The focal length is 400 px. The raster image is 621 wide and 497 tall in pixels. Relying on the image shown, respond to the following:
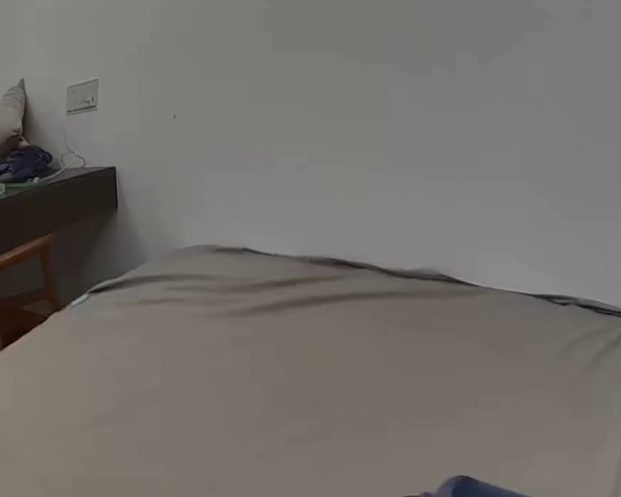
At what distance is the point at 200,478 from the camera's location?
399mm

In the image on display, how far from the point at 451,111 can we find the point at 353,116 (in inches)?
9.44

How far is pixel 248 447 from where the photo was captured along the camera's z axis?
1.475ft

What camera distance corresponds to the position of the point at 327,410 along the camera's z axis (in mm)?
515

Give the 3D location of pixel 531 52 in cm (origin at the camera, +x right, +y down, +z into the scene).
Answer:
(46.9, -48.8, 78.9)

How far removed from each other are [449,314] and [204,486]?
1.964ft

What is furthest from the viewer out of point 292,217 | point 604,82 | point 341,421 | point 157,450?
point 292,217

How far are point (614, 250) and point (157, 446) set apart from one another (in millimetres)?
1055

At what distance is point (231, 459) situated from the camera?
42.9 centimetres

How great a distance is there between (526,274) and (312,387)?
668mm

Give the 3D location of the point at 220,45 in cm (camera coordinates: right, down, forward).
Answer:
(-28.0, -56.7, 106.3)

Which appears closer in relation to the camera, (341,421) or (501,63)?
(341,421)

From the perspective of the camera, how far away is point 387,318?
0.78 meters

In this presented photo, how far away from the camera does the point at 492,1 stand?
79.1cm

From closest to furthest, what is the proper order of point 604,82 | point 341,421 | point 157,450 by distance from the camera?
point 157,450 < point 341,421 < point 604,82

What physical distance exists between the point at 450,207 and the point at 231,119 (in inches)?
25.16

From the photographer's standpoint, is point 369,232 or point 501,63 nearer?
point 501,63

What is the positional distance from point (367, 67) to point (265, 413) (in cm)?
80.9

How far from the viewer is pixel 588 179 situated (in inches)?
31.80

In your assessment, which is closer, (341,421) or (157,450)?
(157,450)

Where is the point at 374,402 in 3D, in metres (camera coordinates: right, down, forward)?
(0.083, 0.213, 0.527)

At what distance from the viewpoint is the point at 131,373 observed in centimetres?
59.8

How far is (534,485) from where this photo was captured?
0.35 metres
